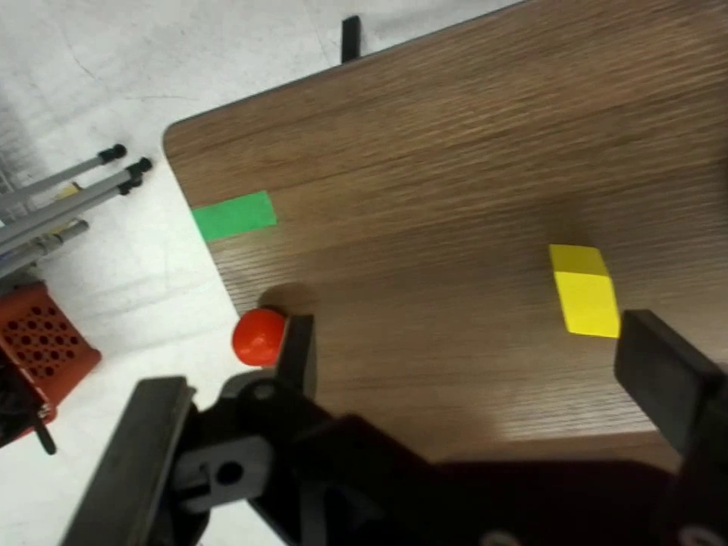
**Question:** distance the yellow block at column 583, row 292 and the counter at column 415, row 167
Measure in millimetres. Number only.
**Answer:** 120

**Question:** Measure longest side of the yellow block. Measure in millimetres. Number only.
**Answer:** 55

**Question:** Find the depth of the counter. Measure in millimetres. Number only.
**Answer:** 335

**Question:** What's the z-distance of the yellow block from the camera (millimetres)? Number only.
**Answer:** 303

